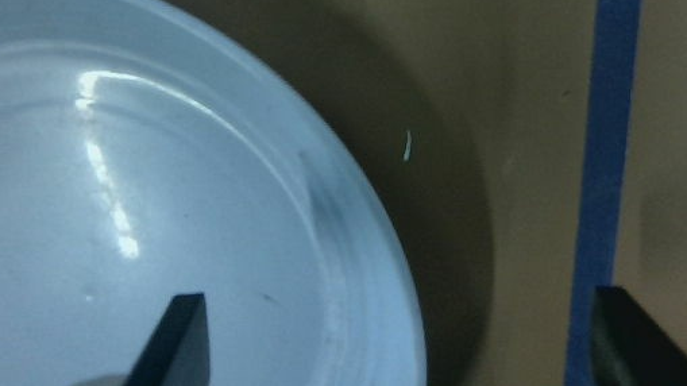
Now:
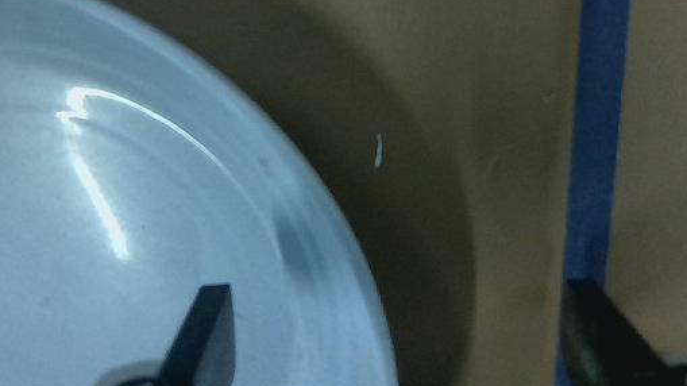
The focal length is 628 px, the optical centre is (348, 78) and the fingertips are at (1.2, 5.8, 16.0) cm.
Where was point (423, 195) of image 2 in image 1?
[448, 186]
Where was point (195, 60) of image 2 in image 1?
[252, 58]
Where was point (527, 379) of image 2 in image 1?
[540, 361]
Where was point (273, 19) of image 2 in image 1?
[314, 23]
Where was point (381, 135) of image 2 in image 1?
[410, 131]
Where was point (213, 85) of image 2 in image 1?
[268, 81]
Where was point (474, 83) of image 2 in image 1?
[497, 83]
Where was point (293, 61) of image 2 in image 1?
[332, 62]
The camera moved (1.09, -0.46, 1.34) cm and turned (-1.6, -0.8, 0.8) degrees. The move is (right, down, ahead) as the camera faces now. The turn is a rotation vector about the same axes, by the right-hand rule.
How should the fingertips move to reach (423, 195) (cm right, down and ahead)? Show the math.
In image 1: (448, 186)
Lens distortion: small
With the camera's turn undone = (448, 186) rotated by (1.6, 0.8, -0.8) degrees = (458, 167)
Disparity in x = 458 − 423 = 35 px
Pixels from centre = 458 − 348 = 110 px
Depth = (focal length × move right − pixels from centre × move ahead) ÷ disparity = (628 × 1.09 − 110 × 1.34) ÷ 35 = (684.52 − 147.4) ÷ 35 = 537.12 ÷ 35 = 15.3 cm
Right of the camera = (x − centre x) × depth ÷ focal length = (423 − 348) × 15.3 ÷ 628 = 1.8 cm
Down from the camera = (y − centre y) × depth ÷ focal length = (195 − 78) × 15.3 ÷ 628 = 2.9 cm
Offset = (right, down, depth) − fingertips = (1.8, 2.9, 15.3) − (1.2, 5.8, 16.0) = (0.6, -2.9, -0.7) cm
Between the fingers? no
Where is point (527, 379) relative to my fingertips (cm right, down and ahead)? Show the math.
In image 1: (540, 361)
Lens distortion: small
With the camera's turn undone = (540, 361) rotated by (1.6, 0.8, -0.8) degrees = (551, 339)
Disparity in y = 339 − 379 = -40 px
Pixels from centre = 339 − 78 = 261 px
Depth = (focal length × move down − pixels from centre × move ahead) ÷ disparity = (628 × (-0.46) − 261 × 1.34) ÷ (-40) = (-288.88 − 349.74) ÷ (-40) = -638.62 ÷ (-40) = 16.0 cm
Right of the camera = (x − centre x) × depth ÷ focal length = (527 − 348) × 16.0 ÷ 628 = 4.6 cm
Down from the camera = (y − centre y) × depth ÷ focal length = (379 − 78) × 16.0 ÷ 628 = 7.7 cm
Offset = (right, down, depth) − fingertips = (4.6, 7.7, 16.0) − (1.2, 5.8, 16.0) = (3.4, 1.9, 0.0) cm
Between the fingers? no
